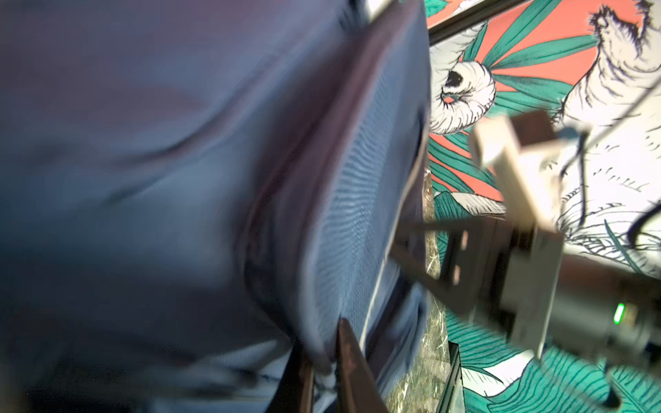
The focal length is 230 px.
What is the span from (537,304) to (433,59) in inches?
25.22

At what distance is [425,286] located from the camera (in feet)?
0.46

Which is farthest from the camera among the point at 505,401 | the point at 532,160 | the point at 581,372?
the point at 505,401

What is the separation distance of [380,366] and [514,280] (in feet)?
0.32

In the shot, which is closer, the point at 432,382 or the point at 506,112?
the point at 432,382

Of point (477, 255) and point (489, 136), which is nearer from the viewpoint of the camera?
point (477, 255)

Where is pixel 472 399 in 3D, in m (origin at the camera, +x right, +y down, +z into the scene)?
(0.356, 0.451, 0.560)

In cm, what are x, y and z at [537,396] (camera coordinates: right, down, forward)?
(44.9, 38.7, 48.8)

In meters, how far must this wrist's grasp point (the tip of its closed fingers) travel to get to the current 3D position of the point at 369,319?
0.10

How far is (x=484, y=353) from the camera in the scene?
0.54 metres

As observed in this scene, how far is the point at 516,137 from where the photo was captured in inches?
5.99

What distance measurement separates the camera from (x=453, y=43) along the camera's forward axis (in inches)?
22.36

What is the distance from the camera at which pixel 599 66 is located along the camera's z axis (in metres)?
0.43

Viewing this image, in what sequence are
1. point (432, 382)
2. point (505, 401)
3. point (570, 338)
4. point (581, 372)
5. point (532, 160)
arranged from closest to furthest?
point (570, 338) < point (532, 160) < point (432, 382) < point (581, 372) < point (505, 401)

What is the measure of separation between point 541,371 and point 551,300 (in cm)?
57.9

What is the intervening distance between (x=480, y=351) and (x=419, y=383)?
29.7 centimetres

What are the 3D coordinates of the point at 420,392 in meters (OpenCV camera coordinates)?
(0.149, 0.281, 0.361)

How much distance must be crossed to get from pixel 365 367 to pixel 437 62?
69.8 centimetres

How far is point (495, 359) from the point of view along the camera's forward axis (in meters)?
0.53

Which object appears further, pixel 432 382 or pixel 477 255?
pixel 432 382

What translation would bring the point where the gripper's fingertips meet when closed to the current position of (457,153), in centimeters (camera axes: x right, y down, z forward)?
(32.6, -16.1, 47.8)

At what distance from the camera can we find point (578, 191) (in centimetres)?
45.4

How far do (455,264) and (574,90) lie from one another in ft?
1.86

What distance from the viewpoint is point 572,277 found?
121 millimetres

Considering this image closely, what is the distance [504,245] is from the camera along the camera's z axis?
13.5 centimetres

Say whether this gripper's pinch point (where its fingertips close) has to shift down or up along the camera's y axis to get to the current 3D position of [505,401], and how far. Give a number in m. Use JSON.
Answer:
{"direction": "down", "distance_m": 0.374}
